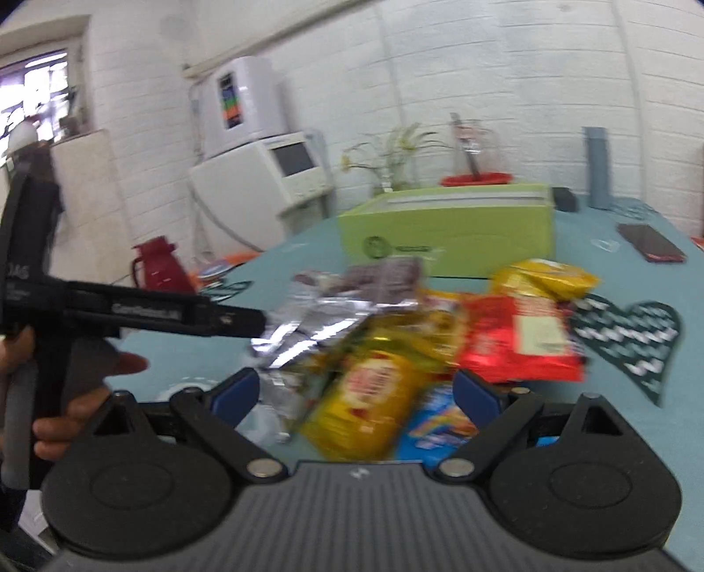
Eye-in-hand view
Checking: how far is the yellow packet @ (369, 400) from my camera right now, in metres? The camera is 0.19 metres from the yellow packet @ (369, 400).
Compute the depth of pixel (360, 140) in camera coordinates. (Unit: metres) It's roughly 0.94 metres from the lens.
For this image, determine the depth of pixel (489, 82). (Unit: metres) 0.68 metres.
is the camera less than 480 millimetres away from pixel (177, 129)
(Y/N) N
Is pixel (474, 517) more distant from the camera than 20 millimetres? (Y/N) Y
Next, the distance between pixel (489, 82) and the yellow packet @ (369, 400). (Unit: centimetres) ~85 centimetres
